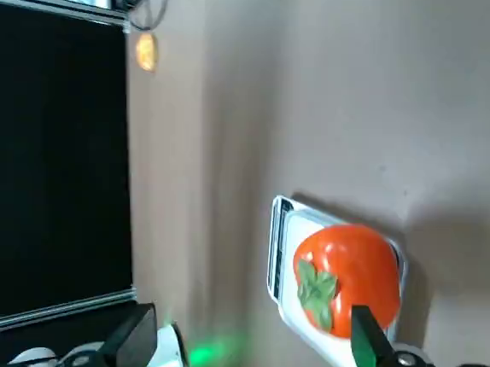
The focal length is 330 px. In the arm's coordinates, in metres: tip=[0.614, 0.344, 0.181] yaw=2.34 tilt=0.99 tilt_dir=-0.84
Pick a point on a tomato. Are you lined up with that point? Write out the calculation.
Tomato: at (346, 262)
Where the gripper would land if it went straight down: (459, 249)
Gap right in the picture ≈ -0.029 m
Gap up in the picture ≈ -0.001 m
Picture right, in the arm's axes = (cos(yaw), sin(yaw)) = (cos(2.34), sin(2.34)) = (-0.696, 0.718)
Picture up, in the arm's axes = (-sin(yaw), cos(yaw)) = (-0.718, -0.696)
Move = gap right × picture right + gap up × picture up = -0.029 × (-0.696, 0.718) + (-0.001) × (-0.718, -0.696) = (0.021, -0.020) m
New position = tip + move = (0.614, 0.344) + (0.021, -0.020) = (0.635, 0.324) m
Distance to move = √(0.021² + (-0.020)²) = 0.029 m
Lined up (within 0.02 m)? 0.029 ≥ 0.02, so no
